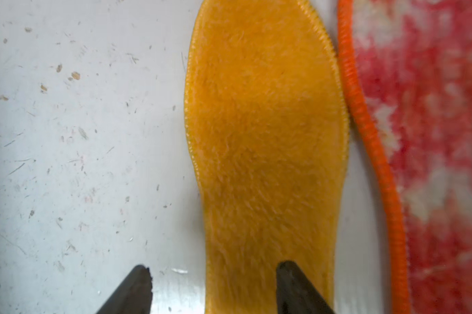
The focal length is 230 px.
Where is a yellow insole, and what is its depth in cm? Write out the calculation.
Pixel: (267, 114)
Edges: (193, 166), (347, 153)
Size in pixels = sqrt((347 - 193)^2 + (166 - 153)^2) = 155 px
Physical size: about 7.3 cm
Distance from the camera = focal length * physical size / size in pixels = 230 * 7.3 / 155 = 10.8 cm
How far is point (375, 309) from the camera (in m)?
0.103
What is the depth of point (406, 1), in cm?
10.4
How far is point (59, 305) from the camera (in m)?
0.138
